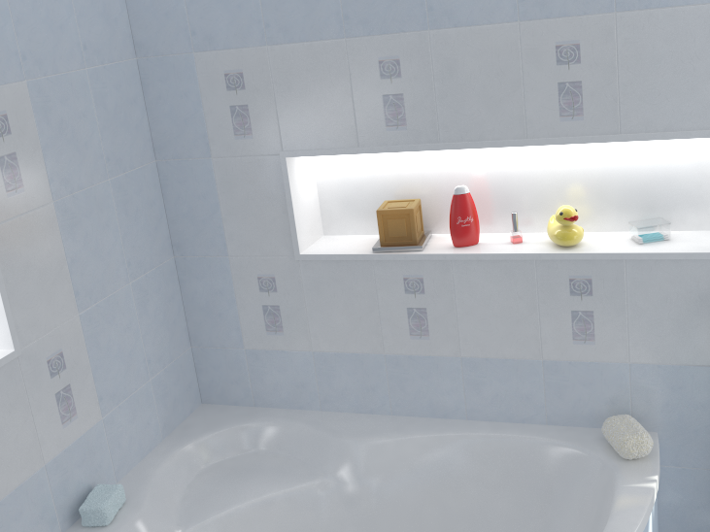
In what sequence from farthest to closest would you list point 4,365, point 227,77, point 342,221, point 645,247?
point 342,221 → point 227,77 → point 645,247 → point 4,365

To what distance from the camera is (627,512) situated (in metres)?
2.20

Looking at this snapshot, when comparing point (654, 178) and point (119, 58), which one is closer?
point (654, 178)

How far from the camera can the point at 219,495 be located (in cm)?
269

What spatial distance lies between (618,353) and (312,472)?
39.9 inches

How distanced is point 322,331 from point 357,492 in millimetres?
518

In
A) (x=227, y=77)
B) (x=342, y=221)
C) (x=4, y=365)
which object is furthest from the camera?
(x=342, y=221)

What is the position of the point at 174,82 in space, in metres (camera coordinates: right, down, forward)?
(-0.57, -0.58, 2.71)

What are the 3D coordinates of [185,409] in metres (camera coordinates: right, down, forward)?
(-0.58, 0.49, 3.01)

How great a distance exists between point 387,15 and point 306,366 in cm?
118

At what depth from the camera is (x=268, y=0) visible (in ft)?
8.24

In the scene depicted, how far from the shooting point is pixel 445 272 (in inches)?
103

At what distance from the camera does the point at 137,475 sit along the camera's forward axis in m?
2.70

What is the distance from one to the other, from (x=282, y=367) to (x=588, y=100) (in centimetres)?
134

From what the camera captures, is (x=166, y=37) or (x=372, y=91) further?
(x=166, y=37)

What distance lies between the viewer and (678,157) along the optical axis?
7.99 feet

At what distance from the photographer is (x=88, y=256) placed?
8.32 feet

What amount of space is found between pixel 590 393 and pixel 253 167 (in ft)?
4.07

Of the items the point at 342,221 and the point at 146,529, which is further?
the point at 342,221

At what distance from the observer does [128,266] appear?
2709mm

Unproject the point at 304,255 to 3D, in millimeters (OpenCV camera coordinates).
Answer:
(-160, -33, 2753)

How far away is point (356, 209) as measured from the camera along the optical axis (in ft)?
9.36

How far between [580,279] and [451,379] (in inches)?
21.1
